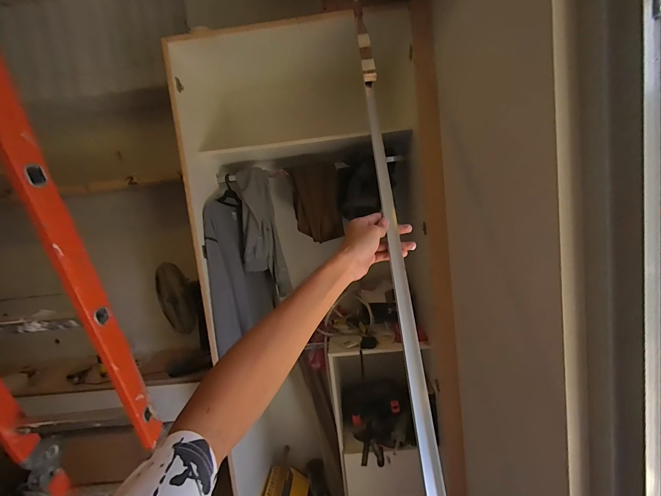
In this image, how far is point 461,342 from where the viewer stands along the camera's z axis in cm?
120.5

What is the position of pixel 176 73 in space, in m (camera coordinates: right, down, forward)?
(-0.618, -0.698, 1.269)

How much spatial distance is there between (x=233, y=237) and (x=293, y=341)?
1212 millimetres

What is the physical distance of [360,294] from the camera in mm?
1677

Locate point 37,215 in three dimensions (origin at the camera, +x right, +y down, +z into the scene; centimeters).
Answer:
(-48.7, -5.4, 52.7)

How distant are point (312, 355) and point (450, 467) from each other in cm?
78.2

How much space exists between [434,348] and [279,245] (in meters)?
0.839

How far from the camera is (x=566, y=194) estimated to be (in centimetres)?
55.7

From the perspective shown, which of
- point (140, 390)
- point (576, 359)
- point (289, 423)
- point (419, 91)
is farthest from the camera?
point (289, 423)

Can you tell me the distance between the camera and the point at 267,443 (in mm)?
2018

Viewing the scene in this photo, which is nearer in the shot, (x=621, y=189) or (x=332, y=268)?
(x=332, y=268)

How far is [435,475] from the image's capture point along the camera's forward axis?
338 millimetres

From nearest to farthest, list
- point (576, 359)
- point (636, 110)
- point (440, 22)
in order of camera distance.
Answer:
point (636, 110) → point (576, 359) → point (440, 22)

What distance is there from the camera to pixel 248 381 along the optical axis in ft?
1.117

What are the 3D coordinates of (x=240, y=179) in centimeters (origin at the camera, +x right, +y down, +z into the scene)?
(-43.2, -32.7, 152.1)

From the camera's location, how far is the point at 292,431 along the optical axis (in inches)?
79.27

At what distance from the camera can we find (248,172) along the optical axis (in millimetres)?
1485

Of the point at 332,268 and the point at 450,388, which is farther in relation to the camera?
the point at 450,388

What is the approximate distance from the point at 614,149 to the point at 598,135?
36 millimetres

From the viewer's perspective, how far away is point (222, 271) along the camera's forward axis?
55.65 inches

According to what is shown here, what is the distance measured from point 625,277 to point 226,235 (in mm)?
1367

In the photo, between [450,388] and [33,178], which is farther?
[450,388]

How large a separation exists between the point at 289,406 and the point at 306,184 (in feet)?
4.650
